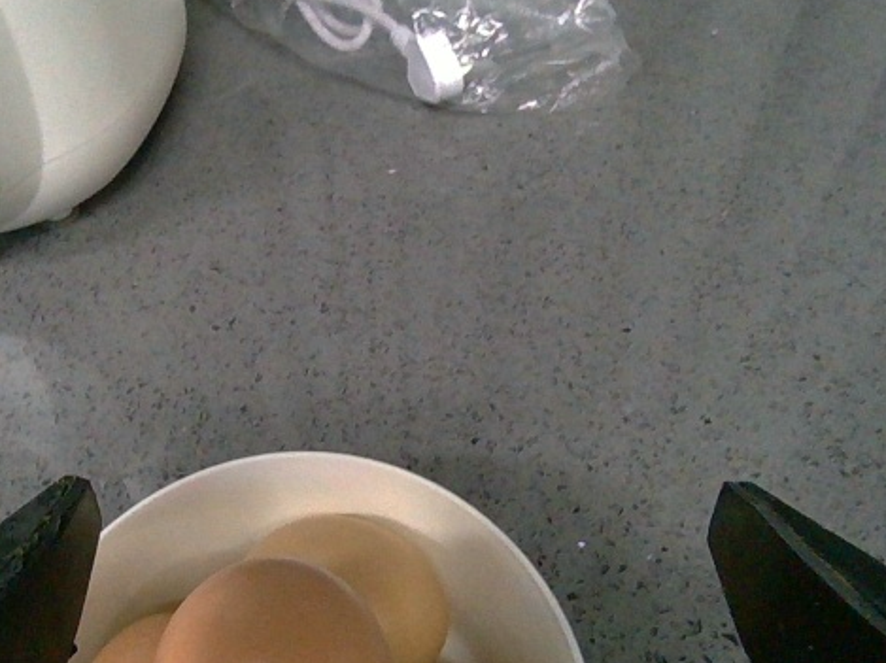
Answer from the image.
Measured left/right from the fingertips, the white bowl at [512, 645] sits 3.0 centimetres to the right.
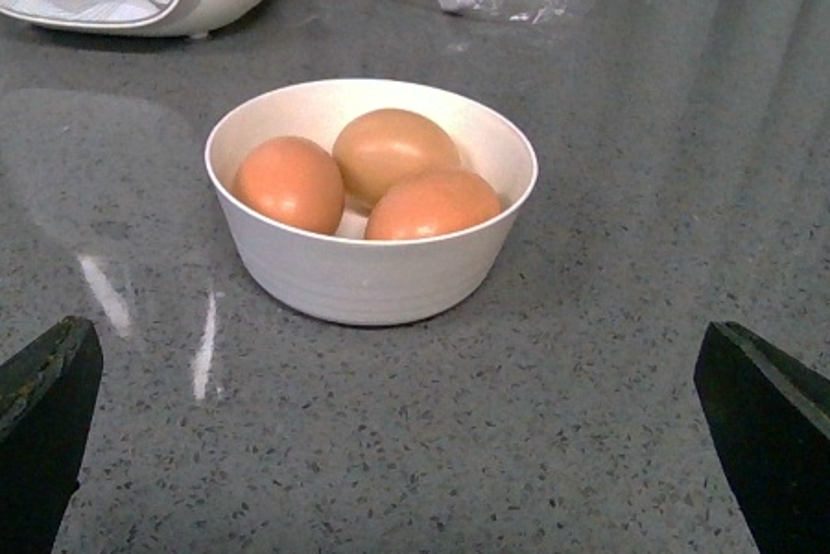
Measured left/right from the fingertips, the white bowl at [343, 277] sits 0.3 centimetres to the left.
